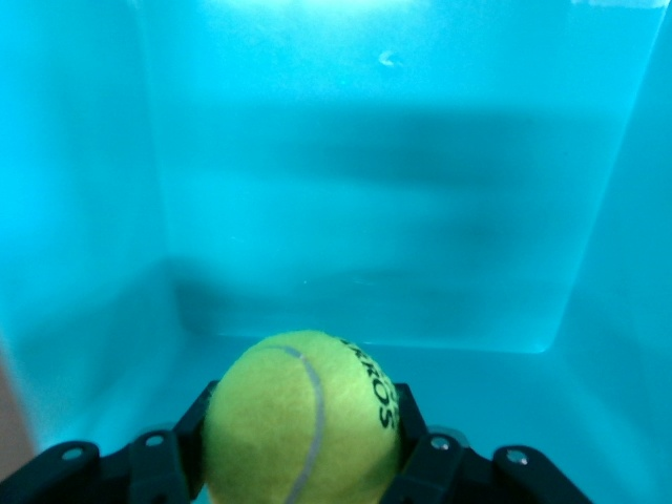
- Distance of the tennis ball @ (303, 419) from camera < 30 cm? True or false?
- true
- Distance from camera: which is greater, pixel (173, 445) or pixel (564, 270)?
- Pixel (564, 270) sits farther back.
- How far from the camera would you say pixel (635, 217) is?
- Depth: 18 cm.
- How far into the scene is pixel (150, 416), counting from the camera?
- I'd estimate 19 cm.
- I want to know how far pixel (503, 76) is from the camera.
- 18 cm.
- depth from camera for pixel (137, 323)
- Estimated at 19 cm.
